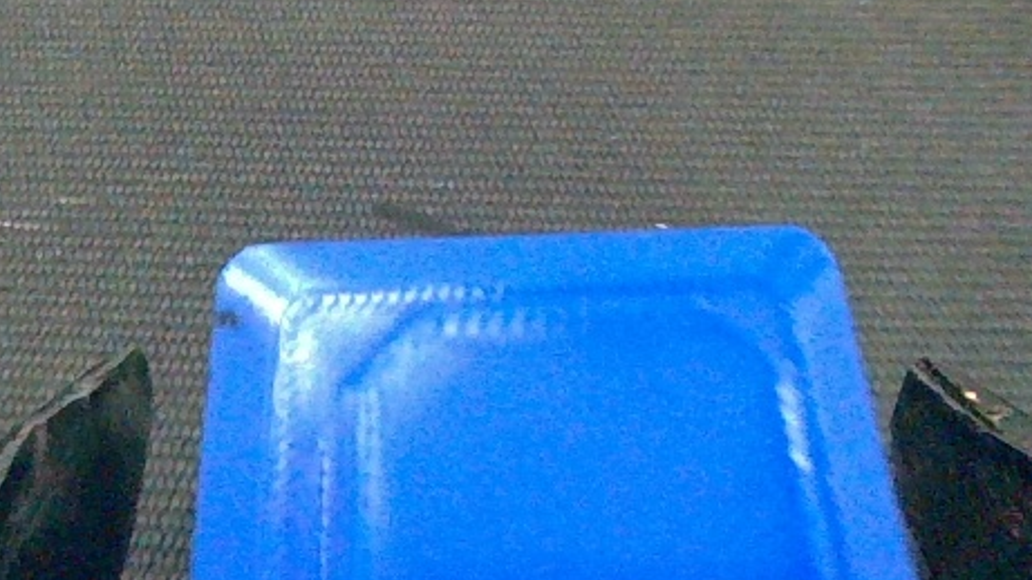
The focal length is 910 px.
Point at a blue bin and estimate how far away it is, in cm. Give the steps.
Location: (545, 471)
Endpoints: (202, 470), (885, 470)
Size in the image = 885 - 202 = 683 px
True size ≈ 5.3 cm
Depth = focal length × true size / size in the image = 910 × 5.3 / 683 = 7.1 cm
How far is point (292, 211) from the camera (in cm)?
13.6
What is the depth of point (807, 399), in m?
0.072
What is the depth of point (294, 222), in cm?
13.4
